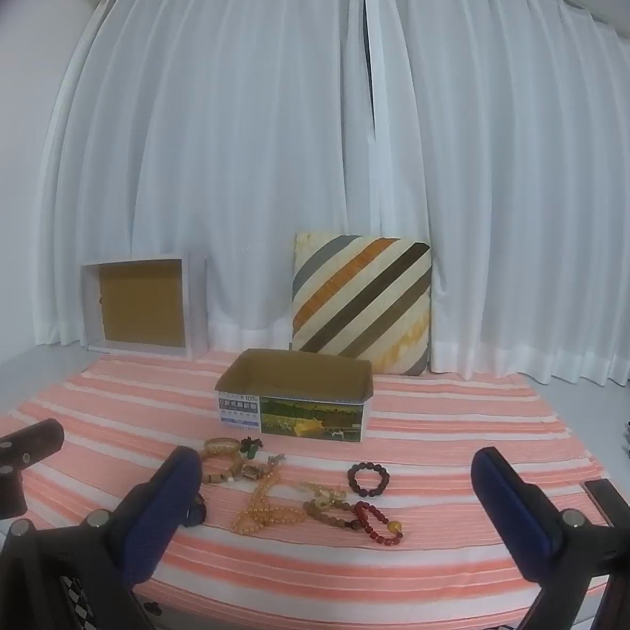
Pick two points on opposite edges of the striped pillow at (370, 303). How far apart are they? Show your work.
Real size: about 38.7 cm
Endpoints: (293, 300), (430, 307)
Size in the image = sqrt((430 - 293)^2 + (307 - 300)^2) = 137 px
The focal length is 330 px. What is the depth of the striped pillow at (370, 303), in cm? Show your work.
Distance = focal length * real size / size in the image = 330 * 38.7 / 137 = 93.2 cm
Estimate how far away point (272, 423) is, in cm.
58.4
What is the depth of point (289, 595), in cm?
27.8
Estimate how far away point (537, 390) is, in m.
0.853
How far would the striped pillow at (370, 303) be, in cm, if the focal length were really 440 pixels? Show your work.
Distance = focal length * real size / size in the image = 440 * 38.7 / 137 = 124.3 cm
